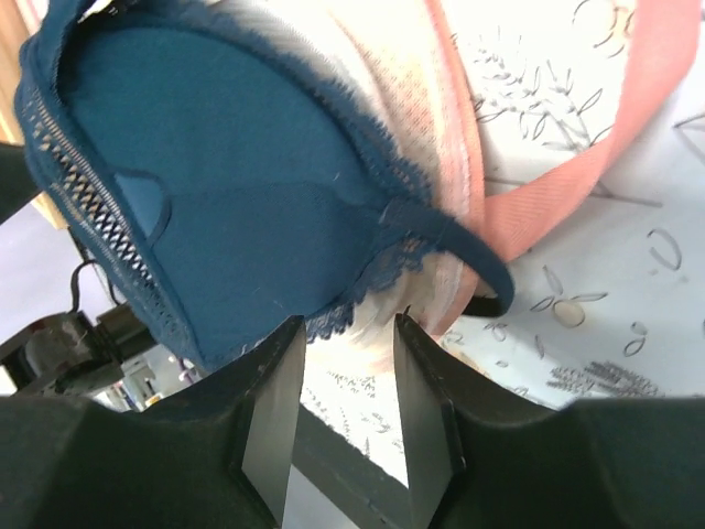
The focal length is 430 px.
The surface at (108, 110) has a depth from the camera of 15.4 centimetres.
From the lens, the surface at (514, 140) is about 11.6 centimetres away.
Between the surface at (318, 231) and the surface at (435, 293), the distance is 4.4 centimetres.
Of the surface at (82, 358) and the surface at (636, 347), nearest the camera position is the surface at (636, 347).
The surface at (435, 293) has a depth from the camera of 14.5 centimetres.
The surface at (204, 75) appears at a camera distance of 13.1 centimetres.
